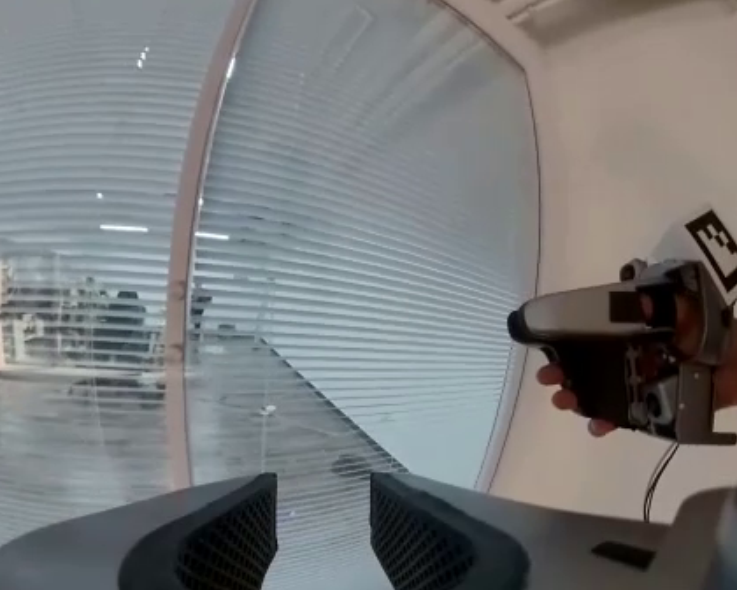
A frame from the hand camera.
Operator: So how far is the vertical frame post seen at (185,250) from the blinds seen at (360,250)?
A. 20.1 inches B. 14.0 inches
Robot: B
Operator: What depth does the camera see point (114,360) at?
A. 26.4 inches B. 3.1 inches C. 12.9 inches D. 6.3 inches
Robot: C
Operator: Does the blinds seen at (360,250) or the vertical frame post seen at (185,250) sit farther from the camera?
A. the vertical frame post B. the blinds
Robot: B
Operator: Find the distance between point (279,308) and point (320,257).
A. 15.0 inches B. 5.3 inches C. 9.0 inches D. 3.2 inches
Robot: B
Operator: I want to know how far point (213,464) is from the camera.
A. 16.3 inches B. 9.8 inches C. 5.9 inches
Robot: A
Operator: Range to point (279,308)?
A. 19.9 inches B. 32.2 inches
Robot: A
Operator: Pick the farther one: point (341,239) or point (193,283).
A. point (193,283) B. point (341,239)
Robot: B
